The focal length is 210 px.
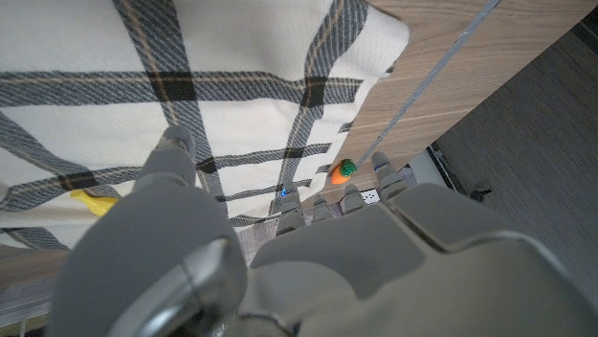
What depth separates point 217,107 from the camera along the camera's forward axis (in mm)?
252

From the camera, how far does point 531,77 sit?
1.109 meters

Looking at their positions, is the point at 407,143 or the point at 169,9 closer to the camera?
the point at 169,9

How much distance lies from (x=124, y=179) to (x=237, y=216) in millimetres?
312

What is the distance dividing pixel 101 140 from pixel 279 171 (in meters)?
0.299

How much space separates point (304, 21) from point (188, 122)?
0.561ft

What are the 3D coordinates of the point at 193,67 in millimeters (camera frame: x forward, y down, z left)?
(200, -87, 100)

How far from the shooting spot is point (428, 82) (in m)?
0.346

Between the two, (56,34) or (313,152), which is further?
(313,152)

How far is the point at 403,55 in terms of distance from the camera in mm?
276

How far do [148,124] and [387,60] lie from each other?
28.8cm

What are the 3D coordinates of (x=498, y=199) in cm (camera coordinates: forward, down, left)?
(137.3, 18.2, -125.9)

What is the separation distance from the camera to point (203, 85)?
22.0 centimetres

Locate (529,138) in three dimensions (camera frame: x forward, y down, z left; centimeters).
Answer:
(117.5, -14.7, -123.1)

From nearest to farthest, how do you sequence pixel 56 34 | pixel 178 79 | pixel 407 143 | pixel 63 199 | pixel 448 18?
pixel 56 34
pixel 178 79
pixel 448 18
pixel 63 199
pixel 407 143

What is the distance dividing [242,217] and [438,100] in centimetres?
53.3

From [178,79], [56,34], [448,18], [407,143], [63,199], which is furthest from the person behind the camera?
[407,143]

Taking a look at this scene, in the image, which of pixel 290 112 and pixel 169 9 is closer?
pixel 169 9

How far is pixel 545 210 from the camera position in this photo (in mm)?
1205

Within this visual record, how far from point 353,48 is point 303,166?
0.282 meters

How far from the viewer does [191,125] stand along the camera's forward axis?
268mm

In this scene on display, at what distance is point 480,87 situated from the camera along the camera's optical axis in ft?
1.329

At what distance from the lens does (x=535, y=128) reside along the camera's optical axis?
114.5 centimetres
